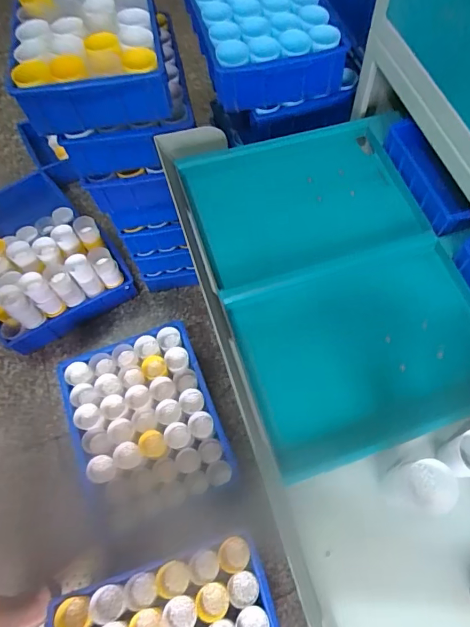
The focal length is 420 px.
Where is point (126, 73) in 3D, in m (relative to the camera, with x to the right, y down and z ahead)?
(-0.179, -0.412, 0.750)

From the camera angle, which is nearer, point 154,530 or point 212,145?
point 212,145

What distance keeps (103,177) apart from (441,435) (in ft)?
2.726

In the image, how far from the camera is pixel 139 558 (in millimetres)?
1075

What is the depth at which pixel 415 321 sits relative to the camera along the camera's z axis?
2.222 ft

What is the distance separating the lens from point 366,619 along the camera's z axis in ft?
1.849

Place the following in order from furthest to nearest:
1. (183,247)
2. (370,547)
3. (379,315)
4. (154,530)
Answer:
(183,247), (154,530), (379,315), (370,547)

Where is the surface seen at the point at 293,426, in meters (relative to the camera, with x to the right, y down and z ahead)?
(0.092, 0.171, 0.631)

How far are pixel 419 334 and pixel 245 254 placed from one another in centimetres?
33.3

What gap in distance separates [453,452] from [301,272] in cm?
35.7

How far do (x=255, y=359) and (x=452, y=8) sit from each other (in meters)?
0.598

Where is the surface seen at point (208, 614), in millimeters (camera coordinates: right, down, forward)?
(-44, 578, 823)

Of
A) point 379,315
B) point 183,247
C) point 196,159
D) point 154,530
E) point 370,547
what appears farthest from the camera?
point 183,247

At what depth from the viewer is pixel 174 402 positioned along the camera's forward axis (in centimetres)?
111.6

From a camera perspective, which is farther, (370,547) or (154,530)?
(154,530)

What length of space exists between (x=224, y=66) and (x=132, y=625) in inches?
42.19

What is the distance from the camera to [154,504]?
1110 mm

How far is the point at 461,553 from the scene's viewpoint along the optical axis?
1.822 ft

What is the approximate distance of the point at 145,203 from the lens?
3.263ft

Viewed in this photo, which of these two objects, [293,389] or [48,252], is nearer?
[293,389]

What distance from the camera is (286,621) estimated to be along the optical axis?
1013mm

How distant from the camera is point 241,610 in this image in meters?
0.818

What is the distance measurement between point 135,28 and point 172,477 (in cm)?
99.8
